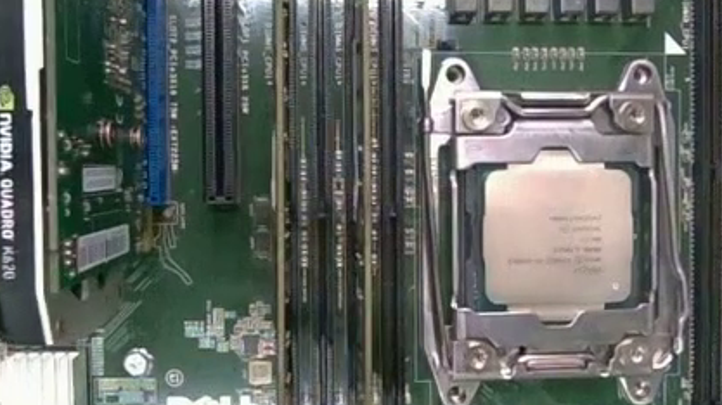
1. If the silver processor were slid sideways to the nearer side edge of the photo, which edge would it reach, left or right?
A: right
B: left
A
2. Assuming grippers parked at each side edge of the image and the closer one picks things up, will the left gripper pick up the silver processor?
A: no
B: yes
A
